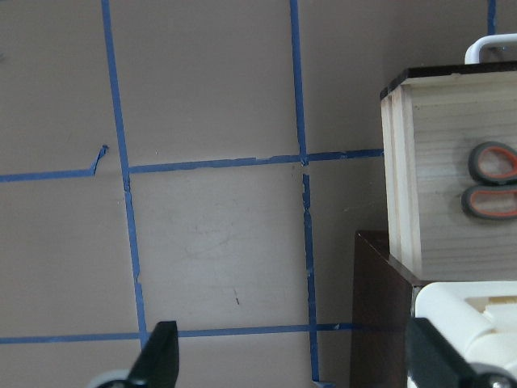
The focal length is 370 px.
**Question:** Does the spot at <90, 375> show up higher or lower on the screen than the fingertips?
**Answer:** lower

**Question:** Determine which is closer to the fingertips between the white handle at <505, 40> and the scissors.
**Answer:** the scissors

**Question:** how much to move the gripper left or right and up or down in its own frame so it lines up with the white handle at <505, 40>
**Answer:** 10.4 inches to the right and 8.1 inches up

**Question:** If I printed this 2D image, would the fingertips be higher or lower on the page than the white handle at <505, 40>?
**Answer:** lower

